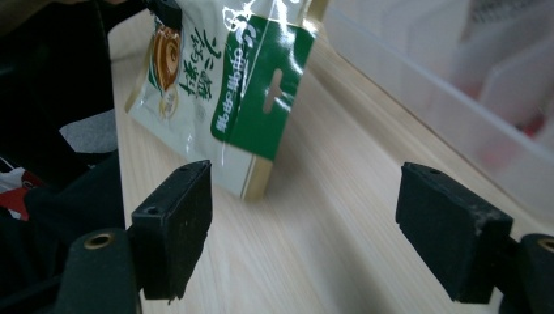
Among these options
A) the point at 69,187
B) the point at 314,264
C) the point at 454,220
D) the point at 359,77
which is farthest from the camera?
the point at 69,187

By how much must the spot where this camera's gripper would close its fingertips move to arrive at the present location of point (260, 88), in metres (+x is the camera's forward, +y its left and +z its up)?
(0.046, 0.018, 0.045)

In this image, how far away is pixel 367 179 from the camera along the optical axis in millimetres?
177

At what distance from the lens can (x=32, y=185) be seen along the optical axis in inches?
38.57

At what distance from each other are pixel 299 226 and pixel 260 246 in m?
0.027

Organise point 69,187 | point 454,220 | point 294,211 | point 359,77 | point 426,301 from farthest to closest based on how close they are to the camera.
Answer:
1. point 69,187
2. point 359,77
3. point 294,211
4. point 426,301
5. point 454,220

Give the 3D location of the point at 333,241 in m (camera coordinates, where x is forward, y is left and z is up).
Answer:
(0.162, -0.033, -0.048)

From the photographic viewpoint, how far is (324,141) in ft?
0.667

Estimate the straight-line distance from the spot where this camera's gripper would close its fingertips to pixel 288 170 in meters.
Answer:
0.086

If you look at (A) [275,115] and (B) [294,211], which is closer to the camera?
(A) [275,115]

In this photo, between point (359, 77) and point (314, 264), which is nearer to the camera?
point (314, 264)

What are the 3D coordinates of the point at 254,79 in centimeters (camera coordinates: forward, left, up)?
(15.9, 1.3, 4.3)

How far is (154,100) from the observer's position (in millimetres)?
242

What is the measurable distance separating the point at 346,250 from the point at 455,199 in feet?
0.312

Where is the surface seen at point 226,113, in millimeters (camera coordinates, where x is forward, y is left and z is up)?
(174, 31, 27)

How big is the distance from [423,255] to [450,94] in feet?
0.296

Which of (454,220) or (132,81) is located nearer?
(454,220)

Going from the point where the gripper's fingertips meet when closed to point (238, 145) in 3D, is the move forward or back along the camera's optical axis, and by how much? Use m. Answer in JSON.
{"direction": "forward", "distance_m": 0.059}

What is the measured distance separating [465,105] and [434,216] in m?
0.079

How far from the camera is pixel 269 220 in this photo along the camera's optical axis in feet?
0.593

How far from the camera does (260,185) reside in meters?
0.173

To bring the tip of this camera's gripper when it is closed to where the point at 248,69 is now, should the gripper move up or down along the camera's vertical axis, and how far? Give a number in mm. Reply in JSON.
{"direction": "up", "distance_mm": 55}

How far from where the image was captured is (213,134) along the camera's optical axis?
184 millimetres

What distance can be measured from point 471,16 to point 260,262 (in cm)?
16.6

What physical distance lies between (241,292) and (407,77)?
0.157 m

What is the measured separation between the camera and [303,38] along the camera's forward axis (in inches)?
5.69

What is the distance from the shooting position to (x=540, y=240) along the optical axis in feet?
0.205
